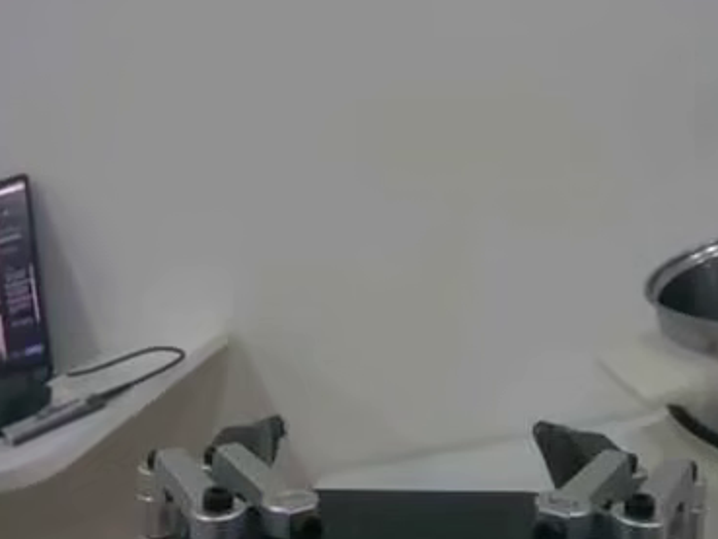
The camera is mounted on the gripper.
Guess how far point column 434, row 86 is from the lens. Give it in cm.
72.7 cm
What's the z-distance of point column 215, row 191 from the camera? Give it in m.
0.804 m
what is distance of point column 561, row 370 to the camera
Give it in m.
0.721 m
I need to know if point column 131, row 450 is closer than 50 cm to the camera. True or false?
false
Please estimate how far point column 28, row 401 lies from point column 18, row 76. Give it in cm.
47.0 cm
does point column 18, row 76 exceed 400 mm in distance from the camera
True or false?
true
